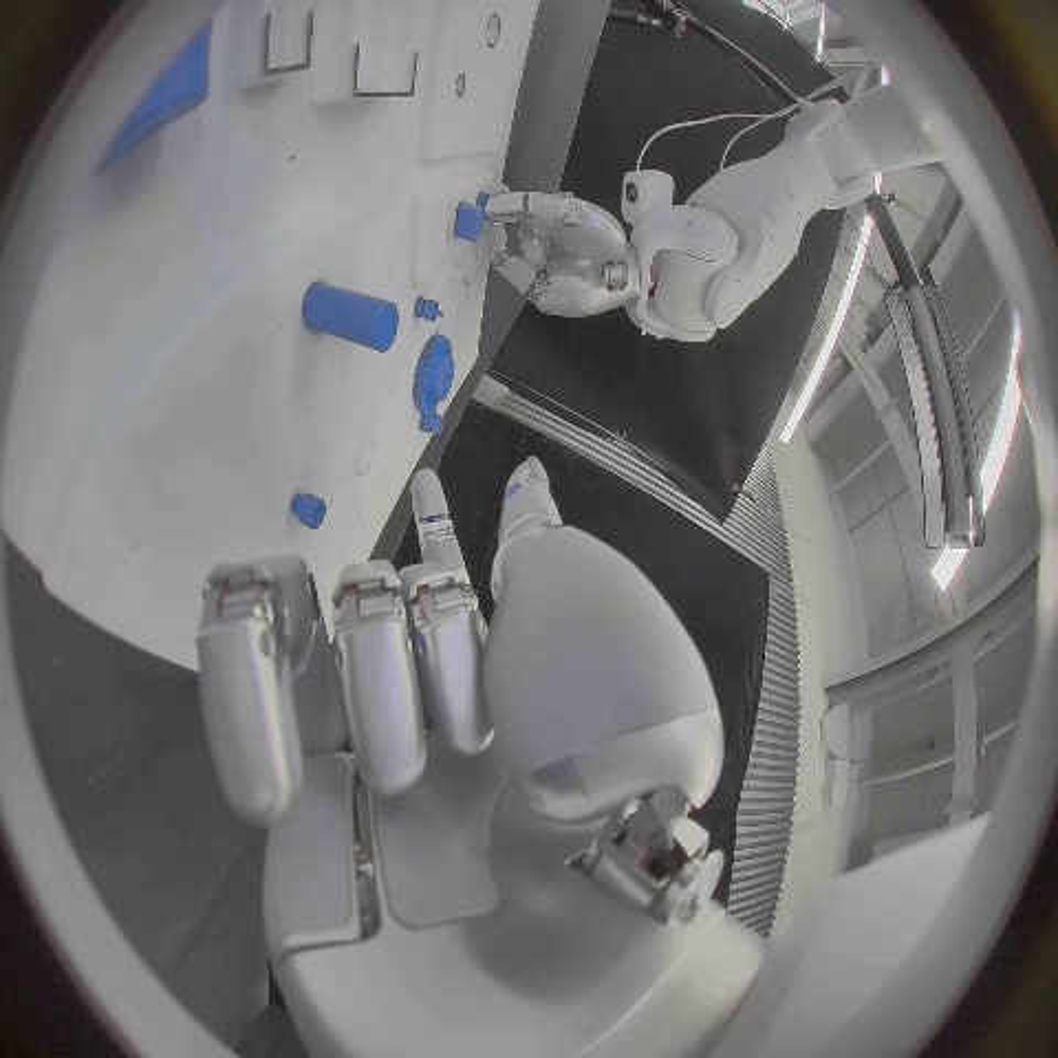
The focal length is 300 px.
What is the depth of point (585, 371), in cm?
108.4
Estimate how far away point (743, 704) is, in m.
0.966
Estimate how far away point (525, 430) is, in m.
1.175
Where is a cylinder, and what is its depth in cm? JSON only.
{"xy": [369, 320], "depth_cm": 9.3}
